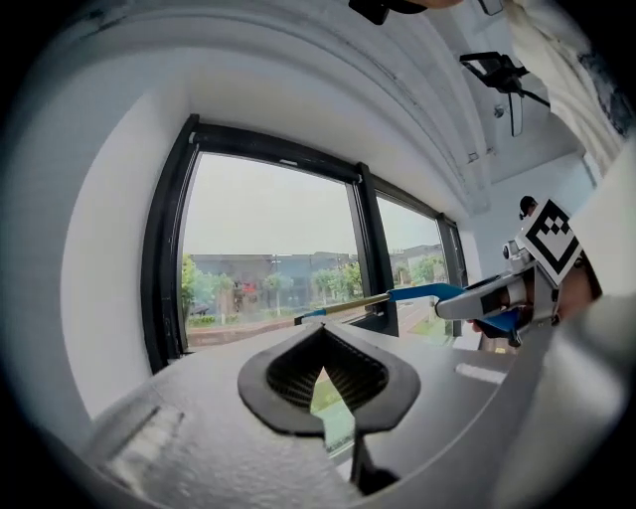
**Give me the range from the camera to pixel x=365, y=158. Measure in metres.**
Around 0.786 metres.

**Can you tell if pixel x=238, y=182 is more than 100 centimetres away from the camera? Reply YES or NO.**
NO.

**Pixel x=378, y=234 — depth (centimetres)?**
Around 72.8 centimetres.

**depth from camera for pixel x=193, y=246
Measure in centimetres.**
Around 42.3 centimetres.

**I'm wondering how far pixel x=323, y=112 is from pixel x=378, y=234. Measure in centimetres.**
Around 61.3 centimetres.

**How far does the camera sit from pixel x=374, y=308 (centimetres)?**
Around 66.6 centimetres.

